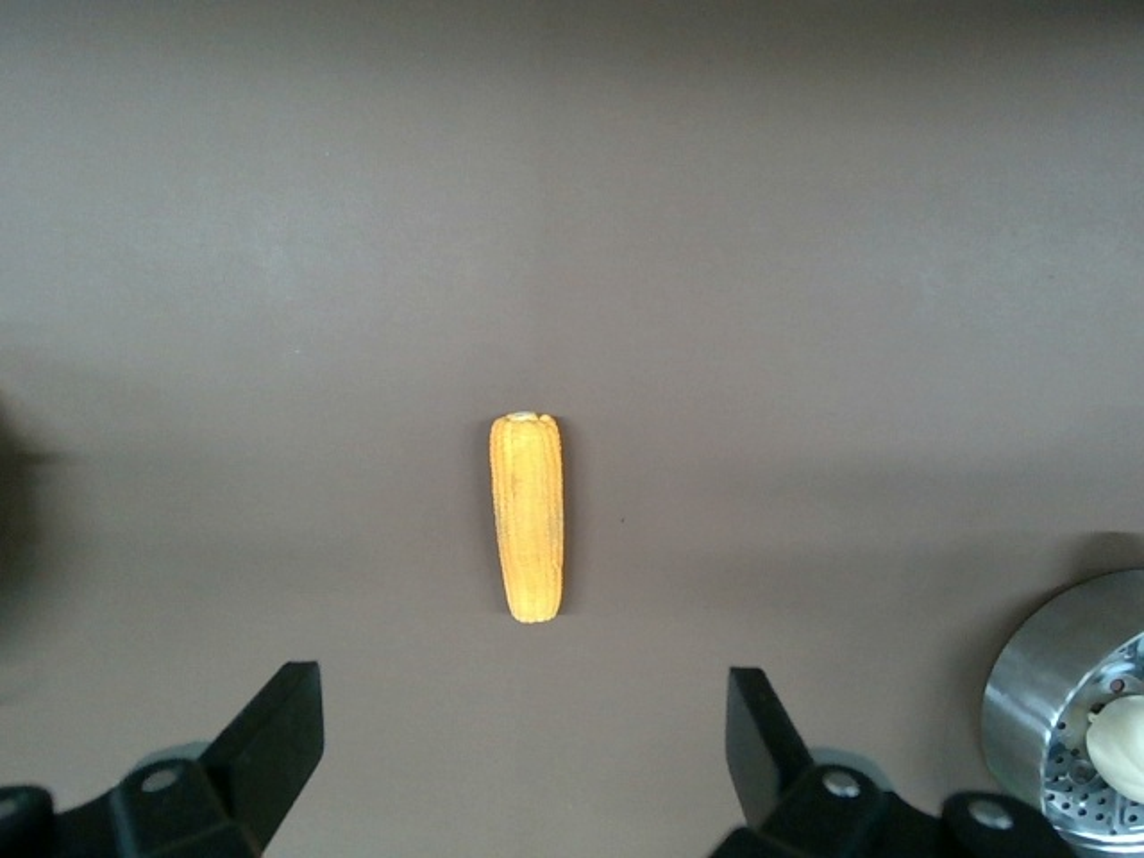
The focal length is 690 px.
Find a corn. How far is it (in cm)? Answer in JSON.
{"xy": [522, 438], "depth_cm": 48.4}
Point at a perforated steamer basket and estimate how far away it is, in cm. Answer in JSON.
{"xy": [1075, 656], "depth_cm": 47.4}
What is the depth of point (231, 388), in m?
0.532
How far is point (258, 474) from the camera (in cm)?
54.1
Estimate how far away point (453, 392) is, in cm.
52.6
